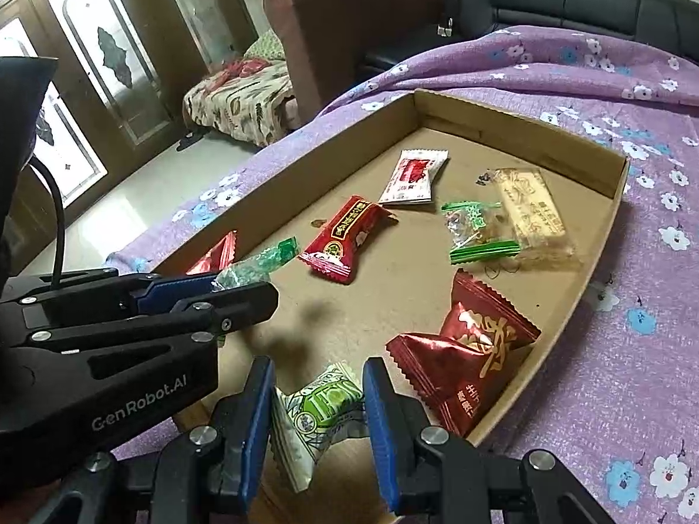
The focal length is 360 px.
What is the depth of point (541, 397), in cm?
13.8
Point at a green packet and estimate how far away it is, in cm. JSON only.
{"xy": [311, 420], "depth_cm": 10.4}
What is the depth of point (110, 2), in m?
1.829
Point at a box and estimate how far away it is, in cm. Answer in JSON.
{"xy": [324, 322], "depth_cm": 20.0}
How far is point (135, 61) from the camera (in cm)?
224.8
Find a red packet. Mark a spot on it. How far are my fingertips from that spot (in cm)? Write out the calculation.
Where the fingertips would meet: at (321, 372), depth ~ 12.9 cm
Red packet: at (330, 253), depth ~ 21.8 cm
Ahead = object depth - fingertip depth = 21.8 - 12.9 = 8.9 cm
Right of the fingertips ~ 0.6 cm
Down from the fingertips ~ -4.8 cm
Straight-line distance = sqrt(ahead**2 + right**2 + down**2) = sqrt(8.9**2 + 0.6**2 + (-4.8)**2) = 10.1 cm
